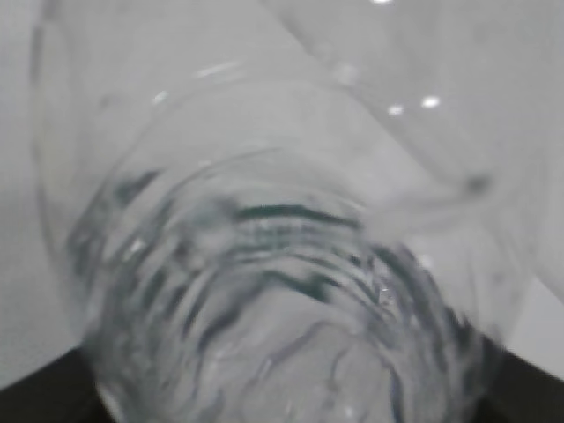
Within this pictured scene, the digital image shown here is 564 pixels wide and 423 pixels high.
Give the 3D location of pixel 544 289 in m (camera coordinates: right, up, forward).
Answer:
(0.276, -0.100, 0.462)

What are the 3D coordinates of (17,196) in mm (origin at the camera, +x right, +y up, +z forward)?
(-178, -1, 292)

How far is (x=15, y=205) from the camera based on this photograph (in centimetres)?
28.7

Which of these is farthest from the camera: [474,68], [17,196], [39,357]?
[474,68]

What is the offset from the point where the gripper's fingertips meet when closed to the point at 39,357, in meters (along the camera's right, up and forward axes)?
(-0.132, -0.063, 0.117)

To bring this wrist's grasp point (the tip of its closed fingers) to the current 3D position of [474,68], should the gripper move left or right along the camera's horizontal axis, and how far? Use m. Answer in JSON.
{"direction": "right", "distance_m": 0.194}

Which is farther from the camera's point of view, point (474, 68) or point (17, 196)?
point (474, 68)

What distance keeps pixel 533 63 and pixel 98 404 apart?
1.494ft

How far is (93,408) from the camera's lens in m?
0.064

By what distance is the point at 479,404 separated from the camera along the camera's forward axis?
0.218 ft

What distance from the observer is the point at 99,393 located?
0.067 m

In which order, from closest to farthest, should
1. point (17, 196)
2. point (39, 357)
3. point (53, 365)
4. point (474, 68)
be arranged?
point (53, 365) → point (39, 357) → point (17, 196) → point (474, 68)

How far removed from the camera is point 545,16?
38.6cm

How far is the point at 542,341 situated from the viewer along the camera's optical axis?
1.332ft

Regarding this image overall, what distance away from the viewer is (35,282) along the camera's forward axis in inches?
10.30

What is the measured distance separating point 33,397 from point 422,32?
0.469 m

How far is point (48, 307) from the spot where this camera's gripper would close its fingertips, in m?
0.196

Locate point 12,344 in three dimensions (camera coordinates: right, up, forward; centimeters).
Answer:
(-14.7, -8.1, 23.7)

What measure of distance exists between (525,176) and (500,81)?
3.92 inches

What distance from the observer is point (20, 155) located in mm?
312

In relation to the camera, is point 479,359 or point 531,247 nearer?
point 479,359

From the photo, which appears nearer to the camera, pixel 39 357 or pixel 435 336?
pixel 435 336

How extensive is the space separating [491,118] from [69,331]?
41.8 cm

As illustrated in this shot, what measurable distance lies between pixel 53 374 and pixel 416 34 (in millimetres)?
460

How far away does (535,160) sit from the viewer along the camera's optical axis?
43.4 cm

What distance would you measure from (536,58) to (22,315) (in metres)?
0.456

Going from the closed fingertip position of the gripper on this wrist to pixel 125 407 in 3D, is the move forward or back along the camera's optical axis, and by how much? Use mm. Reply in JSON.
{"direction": "back", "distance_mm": 44}
